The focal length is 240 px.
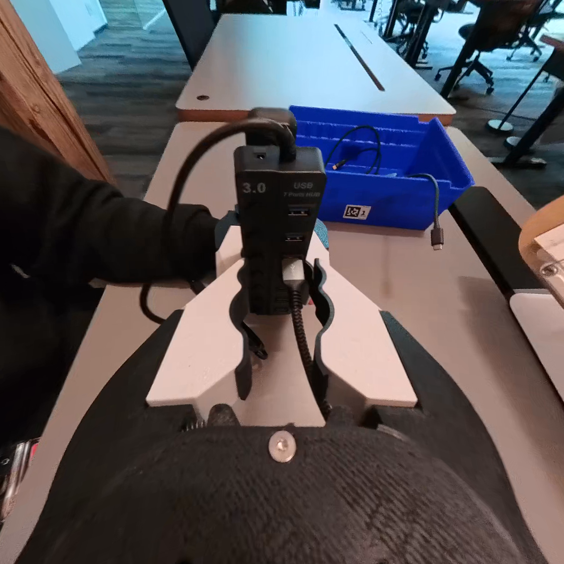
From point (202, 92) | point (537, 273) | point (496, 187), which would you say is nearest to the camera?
point (537, 273)

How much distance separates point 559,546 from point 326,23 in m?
1.851

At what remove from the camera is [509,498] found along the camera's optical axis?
4.6 cm

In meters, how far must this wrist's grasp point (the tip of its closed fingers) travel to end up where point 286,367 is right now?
0.176

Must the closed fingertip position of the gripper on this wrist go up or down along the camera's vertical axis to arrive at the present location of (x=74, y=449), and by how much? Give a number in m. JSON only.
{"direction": "down", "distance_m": 0.051}

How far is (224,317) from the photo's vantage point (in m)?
0.088

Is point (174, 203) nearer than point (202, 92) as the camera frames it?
Yes

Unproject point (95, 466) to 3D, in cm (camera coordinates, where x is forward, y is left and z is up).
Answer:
(5.0, 3.9, -3.9)

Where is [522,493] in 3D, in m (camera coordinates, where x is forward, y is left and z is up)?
(0.227, -0.231, -0.203)

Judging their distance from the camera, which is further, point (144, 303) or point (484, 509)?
point (144, 303)

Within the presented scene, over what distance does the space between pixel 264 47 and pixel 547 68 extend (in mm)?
1740

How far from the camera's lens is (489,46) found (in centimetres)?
245.8

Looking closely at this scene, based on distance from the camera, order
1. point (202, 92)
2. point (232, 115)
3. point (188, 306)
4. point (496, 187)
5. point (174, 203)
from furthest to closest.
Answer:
point (202, 92)
point (232, 115)
point (496, 187)
point (174, 203)
point (188, 306)

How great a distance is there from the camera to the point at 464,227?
0.444m

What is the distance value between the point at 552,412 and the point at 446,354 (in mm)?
116

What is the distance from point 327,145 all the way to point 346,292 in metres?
0.488

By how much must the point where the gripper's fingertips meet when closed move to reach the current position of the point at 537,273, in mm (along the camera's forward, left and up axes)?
(112, -286, -5)

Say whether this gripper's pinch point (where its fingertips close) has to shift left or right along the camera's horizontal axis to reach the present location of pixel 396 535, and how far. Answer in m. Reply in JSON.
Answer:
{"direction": "right", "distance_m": 0.019}

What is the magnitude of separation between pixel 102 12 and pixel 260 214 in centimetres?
605.9

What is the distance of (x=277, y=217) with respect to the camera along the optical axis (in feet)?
0.436

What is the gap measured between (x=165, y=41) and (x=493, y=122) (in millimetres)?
4373

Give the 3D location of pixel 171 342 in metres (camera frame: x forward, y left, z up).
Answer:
(0.078, 0.036, -0.020)

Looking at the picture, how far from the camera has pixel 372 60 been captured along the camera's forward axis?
88.3 cm

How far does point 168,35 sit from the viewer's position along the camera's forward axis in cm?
360.5

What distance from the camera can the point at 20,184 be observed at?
10.41 inches

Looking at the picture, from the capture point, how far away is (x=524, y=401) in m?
0.273
